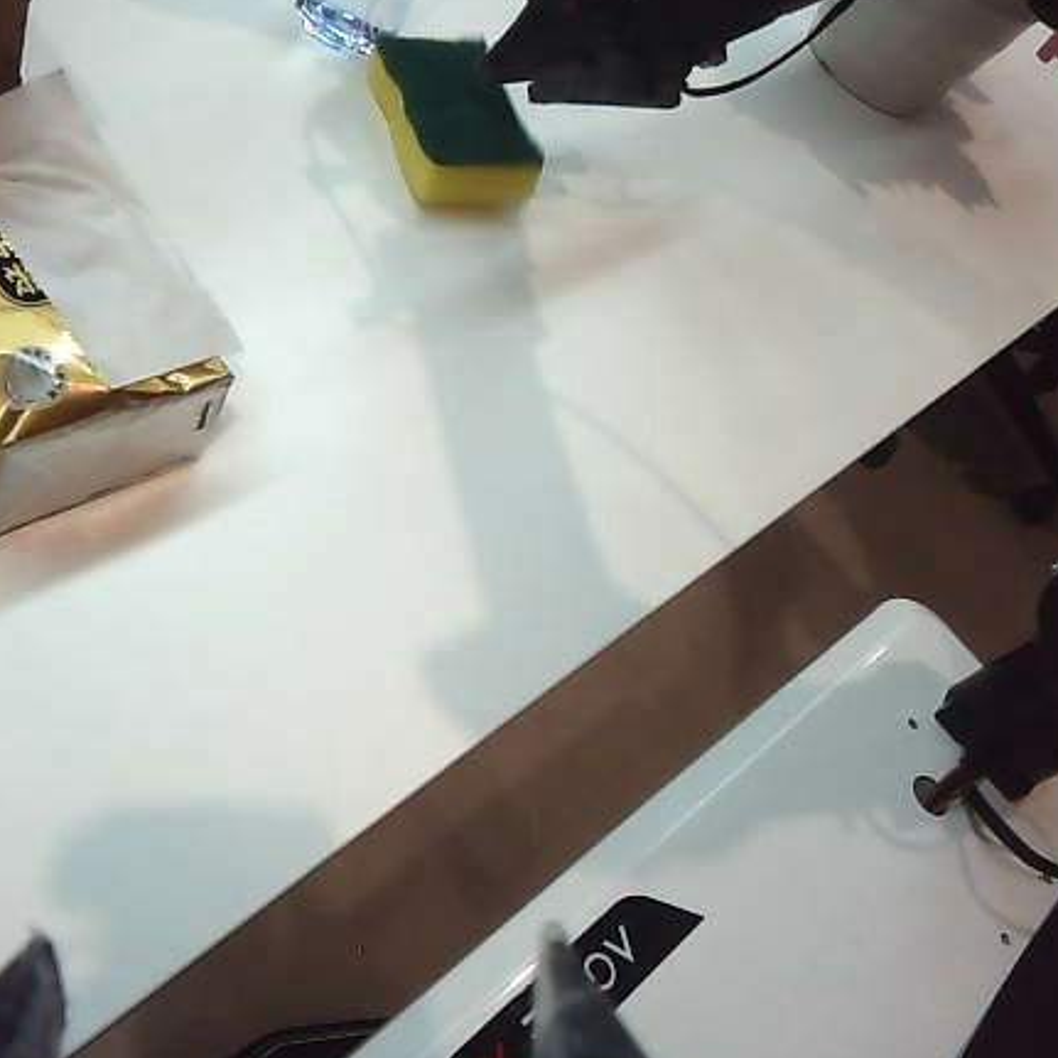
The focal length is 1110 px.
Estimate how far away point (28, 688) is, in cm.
39.1
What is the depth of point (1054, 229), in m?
0.918
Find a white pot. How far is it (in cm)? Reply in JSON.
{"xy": [926, 33], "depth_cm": 83.3}
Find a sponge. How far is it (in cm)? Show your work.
Location: (452, 123)
Edges: (408, 38), (495, 211)
Size in the image = √((495 - 408)² + (211 - 38)²) = 194 px
True size ≈ 11.0 cm
Distance = focal length × true size / size in the image = 1110 × 11.0 / 194 = 62.9 cm
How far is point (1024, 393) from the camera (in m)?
2.207
